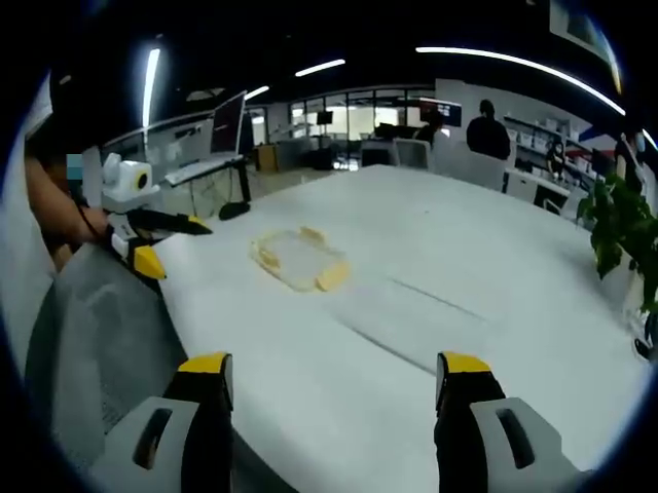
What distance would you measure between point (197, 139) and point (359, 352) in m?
5.934

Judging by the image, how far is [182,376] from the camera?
69mm

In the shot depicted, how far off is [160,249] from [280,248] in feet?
1.138

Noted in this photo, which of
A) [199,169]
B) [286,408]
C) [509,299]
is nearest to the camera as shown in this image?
[286,408]

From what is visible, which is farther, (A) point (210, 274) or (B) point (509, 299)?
(A) point (210, 274)

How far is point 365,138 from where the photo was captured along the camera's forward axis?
174.98 inches

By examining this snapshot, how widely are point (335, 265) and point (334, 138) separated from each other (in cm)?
537.1

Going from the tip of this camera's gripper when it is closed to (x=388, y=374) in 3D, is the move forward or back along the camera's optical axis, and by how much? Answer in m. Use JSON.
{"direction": "forward", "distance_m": 0.066}

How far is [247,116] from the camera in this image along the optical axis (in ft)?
14.850

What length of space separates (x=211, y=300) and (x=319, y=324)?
0.172m

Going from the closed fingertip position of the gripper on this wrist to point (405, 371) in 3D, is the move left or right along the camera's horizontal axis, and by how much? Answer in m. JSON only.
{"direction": "right", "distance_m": 0.065}

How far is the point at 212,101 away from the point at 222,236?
5.921 meters

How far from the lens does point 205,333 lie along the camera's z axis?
23.7 cm

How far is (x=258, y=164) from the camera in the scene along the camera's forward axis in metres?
4.698

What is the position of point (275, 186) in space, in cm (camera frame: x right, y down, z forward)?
(-100.4, -116.6, 361.1)

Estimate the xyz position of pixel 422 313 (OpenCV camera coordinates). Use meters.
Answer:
(0.117, 0.080, 0.261)

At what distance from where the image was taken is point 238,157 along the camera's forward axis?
2.125 feet

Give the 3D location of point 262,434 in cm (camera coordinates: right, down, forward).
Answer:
(-6.3, 16.5, 13.9)

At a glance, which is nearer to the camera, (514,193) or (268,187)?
(514,193)

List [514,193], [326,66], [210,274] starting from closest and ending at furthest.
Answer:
[210,274]
[514,193]
[326,66]

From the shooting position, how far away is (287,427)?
0.484 feet

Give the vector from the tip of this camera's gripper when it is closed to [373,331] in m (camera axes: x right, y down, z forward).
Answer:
(0.038, 0.038, 0.116)

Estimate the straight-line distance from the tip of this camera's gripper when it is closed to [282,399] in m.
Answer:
0.115

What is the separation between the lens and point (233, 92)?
411.0 cm

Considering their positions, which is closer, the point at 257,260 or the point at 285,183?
the point at 257,260

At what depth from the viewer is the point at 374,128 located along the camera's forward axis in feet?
13.738

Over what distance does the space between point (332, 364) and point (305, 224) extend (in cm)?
34.8
